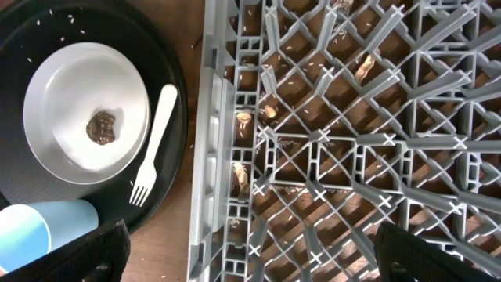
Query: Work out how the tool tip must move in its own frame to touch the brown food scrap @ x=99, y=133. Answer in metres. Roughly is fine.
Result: left by 0.20 m, down by 0.06 m, forward by 0.24 m
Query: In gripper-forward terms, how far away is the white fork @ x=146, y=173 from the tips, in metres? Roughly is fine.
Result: 0.21 m
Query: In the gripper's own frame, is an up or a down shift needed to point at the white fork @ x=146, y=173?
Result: down
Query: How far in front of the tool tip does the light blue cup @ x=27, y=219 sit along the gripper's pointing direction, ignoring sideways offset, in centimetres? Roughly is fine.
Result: 16 cm
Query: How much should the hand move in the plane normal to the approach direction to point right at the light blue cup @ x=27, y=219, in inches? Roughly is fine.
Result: left by 10 in, down by 5 in
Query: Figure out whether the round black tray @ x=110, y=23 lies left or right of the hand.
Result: left
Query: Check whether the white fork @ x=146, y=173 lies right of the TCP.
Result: no
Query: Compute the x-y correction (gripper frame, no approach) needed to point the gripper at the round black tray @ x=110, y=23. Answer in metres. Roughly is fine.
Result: left by 0.19 m, up by 0.07 m
